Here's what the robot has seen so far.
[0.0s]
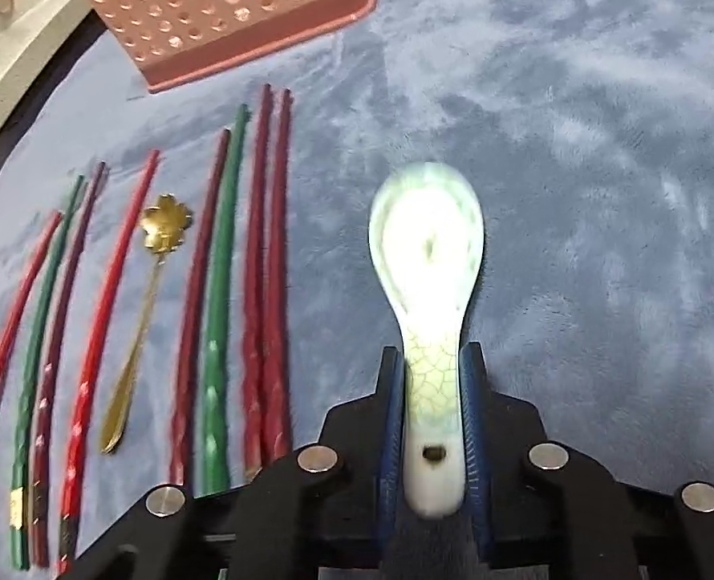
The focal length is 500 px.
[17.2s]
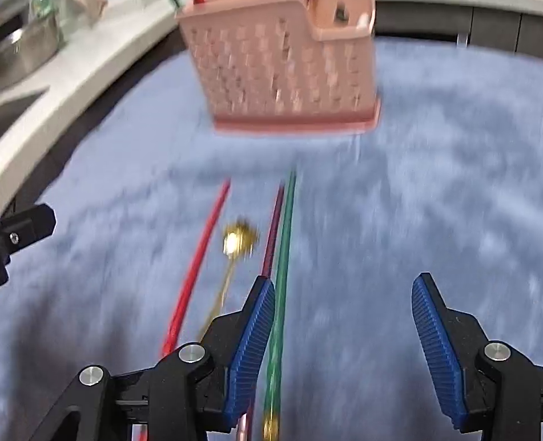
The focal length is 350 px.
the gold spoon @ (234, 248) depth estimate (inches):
10.3
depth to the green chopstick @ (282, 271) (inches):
9.7
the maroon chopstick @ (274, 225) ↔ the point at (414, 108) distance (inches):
7.7
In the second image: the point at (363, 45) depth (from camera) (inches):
10.5
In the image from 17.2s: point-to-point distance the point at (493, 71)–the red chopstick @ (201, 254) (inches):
16.1
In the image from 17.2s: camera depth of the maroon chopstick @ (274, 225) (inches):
10.8
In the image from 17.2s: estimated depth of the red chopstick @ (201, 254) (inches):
10.8
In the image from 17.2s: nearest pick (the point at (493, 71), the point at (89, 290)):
point at (89, 290)
